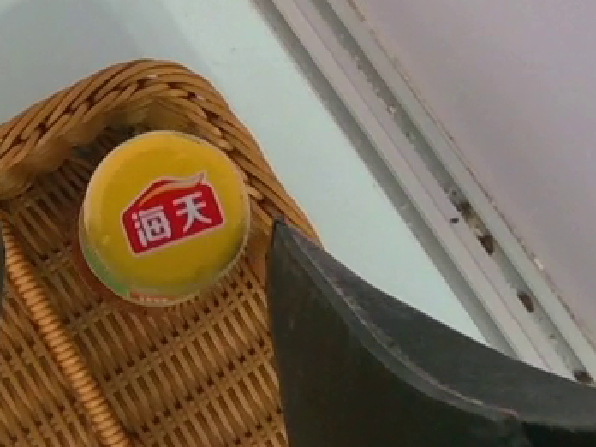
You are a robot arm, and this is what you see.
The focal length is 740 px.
The photo places point (244, 403) at a depth of 33.3 centimeters.
The distance separating point (254, 206) and point (322, 4) is roughly 17.4 centimeters.
The distance of point (312, 422) from point (245, 274) is about 22.0 centimeters.
A straight line from point (403, 161) to point (244, 403) would be 16.5 centimeters long.
Point (403, 161) is at a depth of 42.3 centimeters.
